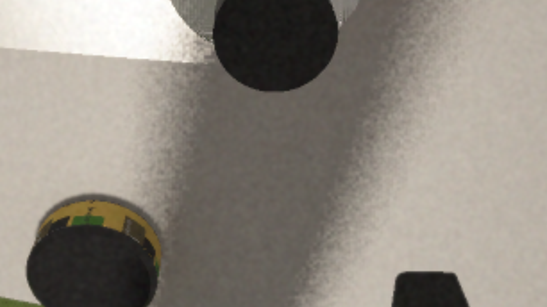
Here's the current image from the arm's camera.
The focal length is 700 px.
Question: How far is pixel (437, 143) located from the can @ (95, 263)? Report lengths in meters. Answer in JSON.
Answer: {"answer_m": 0.228}

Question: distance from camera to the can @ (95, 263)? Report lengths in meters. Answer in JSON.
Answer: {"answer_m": 0.440}

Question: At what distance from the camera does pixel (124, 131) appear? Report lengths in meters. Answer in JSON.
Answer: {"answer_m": 0.432}

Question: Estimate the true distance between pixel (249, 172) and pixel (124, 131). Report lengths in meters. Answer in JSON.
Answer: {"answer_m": 0.084}

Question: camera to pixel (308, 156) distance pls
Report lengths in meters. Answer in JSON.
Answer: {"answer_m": 0.447}

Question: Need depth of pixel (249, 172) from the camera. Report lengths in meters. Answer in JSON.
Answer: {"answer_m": 0.452}

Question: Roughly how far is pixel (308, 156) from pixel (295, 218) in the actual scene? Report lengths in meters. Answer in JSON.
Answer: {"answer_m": 0.049}

